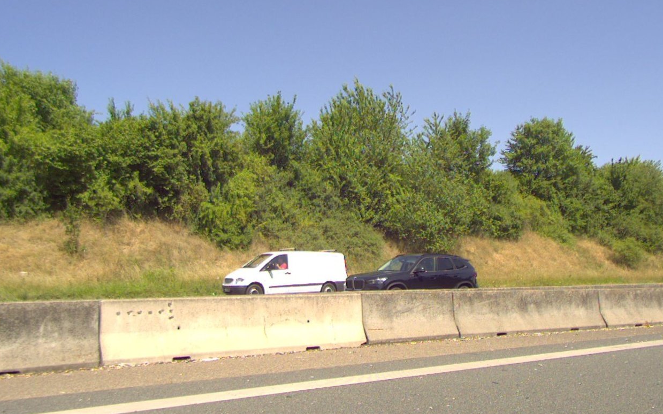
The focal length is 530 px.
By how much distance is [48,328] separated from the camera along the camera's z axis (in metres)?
6.24

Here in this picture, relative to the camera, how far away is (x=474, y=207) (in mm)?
46568

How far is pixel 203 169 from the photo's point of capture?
3396 centimetres

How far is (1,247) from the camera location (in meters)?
24.9

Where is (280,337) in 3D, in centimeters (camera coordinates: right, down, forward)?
(-76, 188, 772)

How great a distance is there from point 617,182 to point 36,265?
60.0 m

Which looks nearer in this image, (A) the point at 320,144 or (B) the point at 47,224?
(B) the point at 47,224

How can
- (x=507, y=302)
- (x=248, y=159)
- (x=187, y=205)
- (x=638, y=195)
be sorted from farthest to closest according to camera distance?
(x=638, y=195), (x=248, y=159), (x=187, y=205), (x=507, y=302)

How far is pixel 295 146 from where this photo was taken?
130 feet

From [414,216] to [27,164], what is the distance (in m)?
25.7

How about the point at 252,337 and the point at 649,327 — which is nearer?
the point at 252,337

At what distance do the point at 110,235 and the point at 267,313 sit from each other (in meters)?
23.7

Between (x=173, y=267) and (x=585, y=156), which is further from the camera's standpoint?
(x=585, y=156)

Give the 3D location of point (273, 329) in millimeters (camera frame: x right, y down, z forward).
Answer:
(-859, 1745, 7703)

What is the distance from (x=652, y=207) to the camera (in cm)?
6148

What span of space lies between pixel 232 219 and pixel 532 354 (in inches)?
1053

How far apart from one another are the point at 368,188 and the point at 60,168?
2146 cm

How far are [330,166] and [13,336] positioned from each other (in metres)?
34.3

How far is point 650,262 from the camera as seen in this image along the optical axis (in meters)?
54.8

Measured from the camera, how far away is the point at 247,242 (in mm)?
32822

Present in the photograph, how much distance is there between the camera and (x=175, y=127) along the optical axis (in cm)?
3302

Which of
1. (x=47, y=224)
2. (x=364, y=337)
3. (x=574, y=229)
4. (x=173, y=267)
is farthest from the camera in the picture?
(x=574, y=229)

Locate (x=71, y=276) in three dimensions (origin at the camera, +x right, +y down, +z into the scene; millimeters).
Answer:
(-11325, 2927, 22585)
